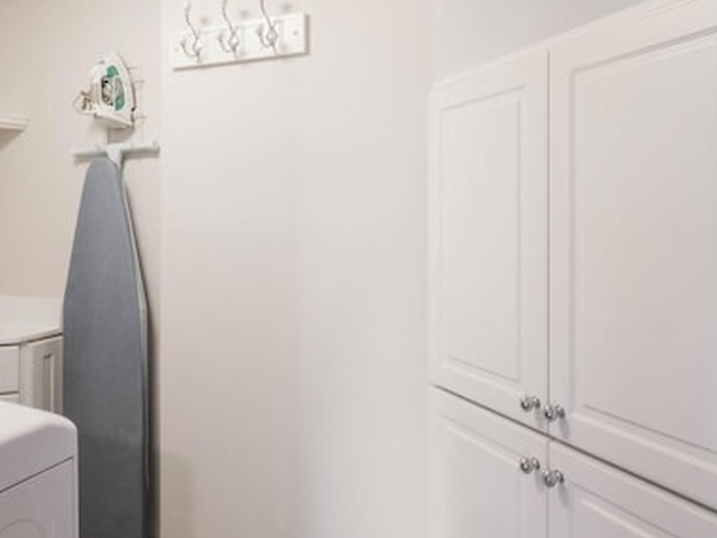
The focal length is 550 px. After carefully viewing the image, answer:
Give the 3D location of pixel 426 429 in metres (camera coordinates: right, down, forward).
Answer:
(0.18, 0.44, 1.66)

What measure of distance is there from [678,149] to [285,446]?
138 cm

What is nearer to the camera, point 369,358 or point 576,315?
point 576,315

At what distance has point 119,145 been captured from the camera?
6.35ft

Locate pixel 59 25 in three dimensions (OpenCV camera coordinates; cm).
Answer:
(-124, -101, 206)

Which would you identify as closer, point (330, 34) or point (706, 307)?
point (706, 307)

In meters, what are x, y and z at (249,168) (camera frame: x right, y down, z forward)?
(-0.36, -0.33, 1.76)

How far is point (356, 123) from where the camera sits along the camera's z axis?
1646mm

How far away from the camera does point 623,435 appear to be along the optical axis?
3.46 feet

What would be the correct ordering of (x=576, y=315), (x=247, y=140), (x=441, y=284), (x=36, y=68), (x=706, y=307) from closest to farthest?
(x=706, y=307) < (x=576, y=315) < (x=441, y=284) < (x=247, y=140) < (x=36, y=68)

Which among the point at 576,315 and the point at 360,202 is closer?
the point at 576,315

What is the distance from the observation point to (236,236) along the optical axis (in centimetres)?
179

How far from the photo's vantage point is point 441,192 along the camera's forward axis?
142 centimetres

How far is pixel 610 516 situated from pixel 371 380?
2.41ft

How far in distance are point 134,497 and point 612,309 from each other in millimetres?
1687

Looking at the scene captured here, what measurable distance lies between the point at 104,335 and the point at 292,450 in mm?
788

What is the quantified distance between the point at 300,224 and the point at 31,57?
4.82ft

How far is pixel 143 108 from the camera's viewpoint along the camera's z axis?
6.42ft

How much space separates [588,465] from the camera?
113 centimetres

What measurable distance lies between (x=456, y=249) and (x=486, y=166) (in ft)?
0.71

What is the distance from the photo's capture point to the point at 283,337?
1.78m

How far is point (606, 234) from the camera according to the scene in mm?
1040

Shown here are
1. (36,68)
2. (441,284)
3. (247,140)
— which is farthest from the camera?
(36,68)
